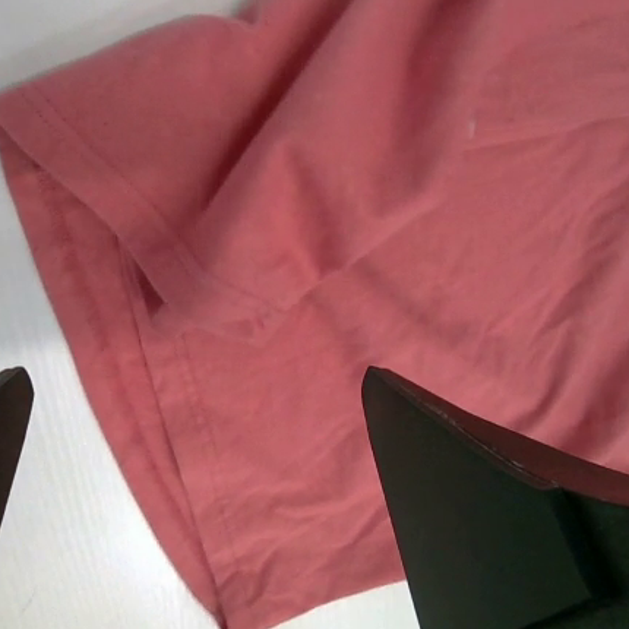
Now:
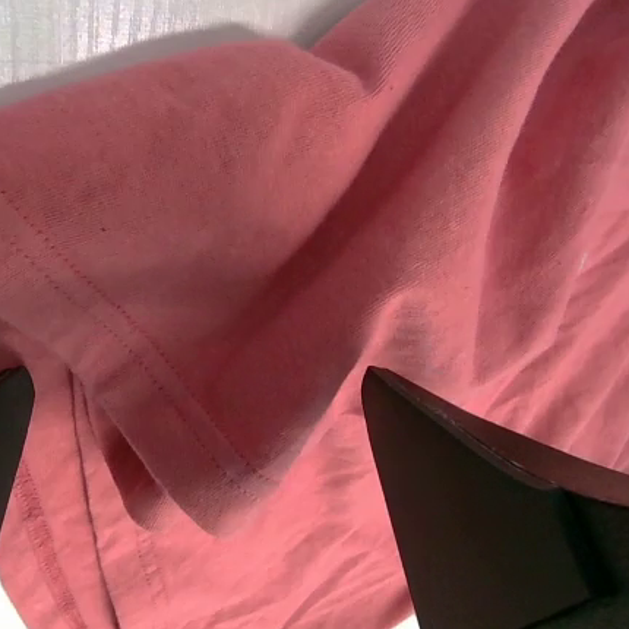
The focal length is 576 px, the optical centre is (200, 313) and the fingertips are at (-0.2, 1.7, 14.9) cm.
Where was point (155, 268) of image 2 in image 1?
[144, 152]
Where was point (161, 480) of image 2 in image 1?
[169, 300]
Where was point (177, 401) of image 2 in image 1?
[168, 241]
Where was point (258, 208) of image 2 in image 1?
[200, 109]
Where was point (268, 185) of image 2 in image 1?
[204, 95]
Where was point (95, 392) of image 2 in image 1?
[126, 244]
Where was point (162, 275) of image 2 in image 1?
[153, 159]
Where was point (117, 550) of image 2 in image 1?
[170, 396]
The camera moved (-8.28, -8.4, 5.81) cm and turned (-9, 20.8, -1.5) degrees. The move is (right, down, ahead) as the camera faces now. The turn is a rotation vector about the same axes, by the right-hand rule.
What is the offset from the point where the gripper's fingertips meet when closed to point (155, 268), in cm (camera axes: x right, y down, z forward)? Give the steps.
In image 1: (144, 152)
Lens distortion: small
Corrected for the turn = (144, 152) rotated by (9, -20.8, 1.5) degrees = (-91, 18)
Disparity in y = 18 - 268 = -250 px
Pixels from centre = 18 - 313 = -295 px
Depth = (focal length × move down - pixels from centre × move ahead) / disparity = (576 × (-8.4) - (-295) × 5.81) / (-250) = (-4838.4 - (-1713.95)) / (-250) = -3124.45 / (-250) = 12.5 cm
Right of the camera = (x - centre x) × depth / focal length = (155 - 200) × 12.5 / 576 = -1.0 cm
Down from the camera = (y - centre y) × depth / focal length = (268 - 313) × 12.5 / 576 = -1.0 cm
Offset = (right, down, depth) - fingertips = (-1.0, -1.0, 12.5) - (-0.2, 1.7, 14.9) = (-0.8, -2.7, -2.4) cm
Between the fingers? no
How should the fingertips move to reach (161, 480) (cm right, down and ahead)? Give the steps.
In image 1: (169, 300)
Lens distortion: small
Corrected for the turn = (169, 300) rotated by (9, -20.8, 1.5) degrees = (-56, 198)
Disparity in y = 198 - 480 = -282 px
Pixels from centre = 198 - 313 = -115 px
Depth = (focal length × move down - pixels from centre × move ahead) / disparity = (576 × (-8.4) - (-115) × 5.81) / (-282) = (-4838.4 - (-668.15)) / (-282) = -4170.25 / (-282) = 14.8 cm
Right of the camera = (x - centre x) × depth / focal length = (161 - 200) × 14.8 / 576 = -1.0 cm
Down from the camera = (y - centre y) × depth / focal length = (480 - 313) × 14.8 / 576 = 4.3 cm
Offset = (right, down, depth) - fingertips = (-1.0, 4.3, 14.8) - (-0.2, 1.7, 14.9) = (-0.8, 2.6, -0.1) cm
Between the fingers? maybe
